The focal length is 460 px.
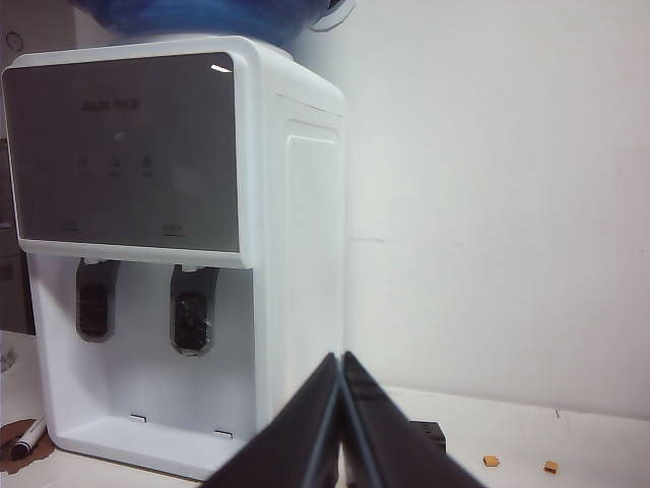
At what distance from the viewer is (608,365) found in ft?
1.787

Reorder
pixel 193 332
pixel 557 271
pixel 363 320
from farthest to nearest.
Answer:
pixel 363 320 → pixel 557 271 → pixel 193 332

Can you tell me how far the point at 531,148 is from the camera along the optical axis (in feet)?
1.740

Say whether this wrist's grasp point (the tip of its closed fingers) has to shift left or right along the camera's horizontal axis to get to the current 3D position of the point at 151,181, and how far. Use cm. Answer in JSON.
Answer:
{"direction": "left", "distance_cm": 13.4}

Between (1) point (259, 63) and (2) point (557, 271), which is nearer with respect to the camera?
(1) point (259, 63)

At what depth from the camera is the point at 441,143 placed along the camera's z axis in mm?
557

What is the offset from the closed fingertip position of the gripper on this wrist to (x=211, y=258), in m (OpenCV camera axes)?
(-0.085, -0.025, 0.270)

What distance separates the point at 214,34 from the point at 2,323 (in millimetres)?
1805

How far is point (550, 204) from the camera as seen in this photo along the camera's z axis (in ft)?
1.751

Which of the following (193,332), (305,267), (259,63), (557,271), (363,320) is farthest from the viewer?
(363,320)

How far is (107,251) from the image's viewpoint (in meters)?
0.393

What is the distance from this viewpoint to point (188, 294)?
40.1 cm

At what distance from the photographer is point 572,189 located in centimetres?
52.5

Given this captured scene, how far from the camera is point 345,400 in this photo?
0.269 feet

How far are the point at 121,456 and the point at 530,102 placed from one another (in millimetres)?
569

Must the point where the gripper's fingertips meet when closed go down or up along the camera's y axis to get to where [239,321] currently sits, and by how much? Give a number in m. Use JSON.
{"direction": "down", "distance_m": 0.037}

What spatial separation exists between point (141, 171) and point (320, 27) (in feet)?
1.055

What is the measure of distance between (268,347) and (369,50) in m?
0.378

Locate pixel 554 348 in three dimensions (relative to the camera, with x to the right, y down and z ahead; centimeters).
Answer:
(26.9, 12.7, 55.9)

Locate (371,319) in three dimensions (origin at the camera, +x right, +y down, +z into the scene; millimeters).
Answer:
(54, 103, 619)

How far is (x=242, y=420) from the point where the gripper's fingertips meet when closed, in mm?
396

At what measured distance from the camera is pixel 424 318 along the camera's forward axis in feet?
1.963

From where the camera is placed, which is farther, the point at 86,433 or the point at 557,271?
the point at 557,271

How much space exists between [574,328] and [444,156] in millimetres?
256

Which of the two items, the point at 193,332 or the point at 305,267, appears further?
the point at 305,267

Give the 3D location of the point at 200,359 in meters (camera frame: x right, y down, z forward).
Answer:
(-0.128, 0.114, 0.455)

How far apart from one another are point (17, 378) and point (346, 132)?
1.823 feet
